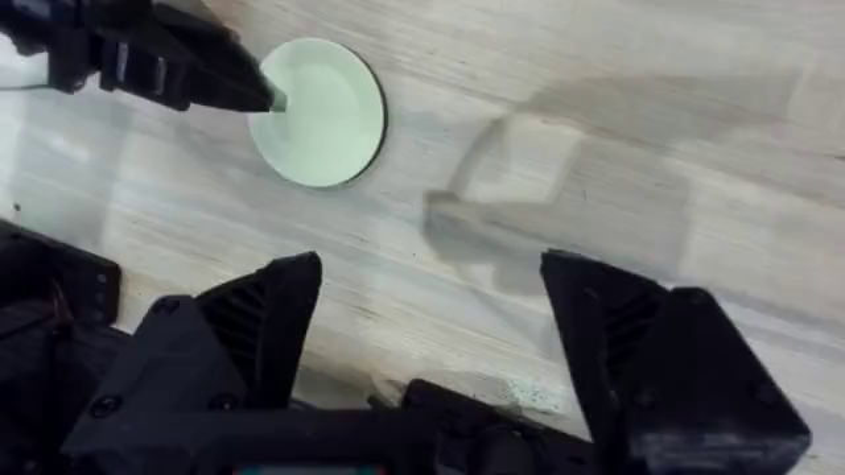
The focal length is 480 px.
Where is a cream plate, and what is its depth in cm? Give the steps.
Location: (317, 112)
Edge pixels: (302, 184), (336, 44)
Apparent size = √((336 − 302)² + (184 − 44)²) = 144 px
Actual size ≈ 11.4 cm
Distance from the camera = focal length × actual size ÷ apparent size = 480 × 11.4 ÷ 144 = 38.0 cm
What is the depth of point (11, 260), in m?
0.443
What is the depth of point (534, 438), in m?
0.411
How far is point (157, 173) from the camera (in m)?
0.431
